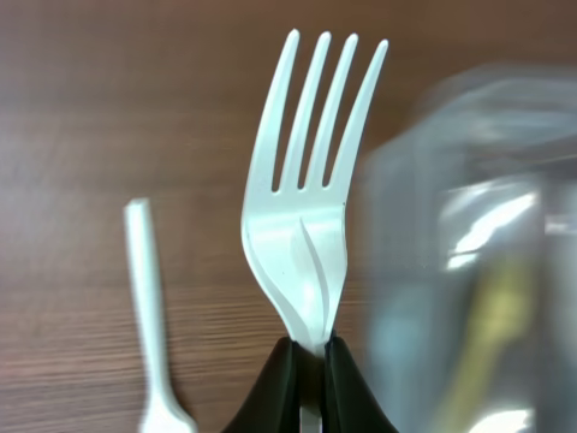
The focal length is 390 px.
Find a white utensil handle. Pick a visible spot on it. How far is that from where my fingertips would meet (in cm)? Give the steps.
Where the fingertips would meet: at (310, 355), depth ≈ 9.5 cm
White utensil handle: at (141, 242), depth ≈ 21.2 cm
Forward = object depth - fingertip depth = 21.2 - 9.5 = 11.7 cm
Right of the fingertips ≈ -9.3 cm
Down from the fingertips ≈ -2.0 cm
Total distance = √(forward² + right² + down²) = √(11.7² + (-9.3)² + (-2.0)²) = 15.1 cm
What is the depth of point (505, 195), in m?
0.262
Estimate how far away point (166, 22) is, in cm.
21.4
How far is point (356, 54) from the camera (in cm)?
23.8
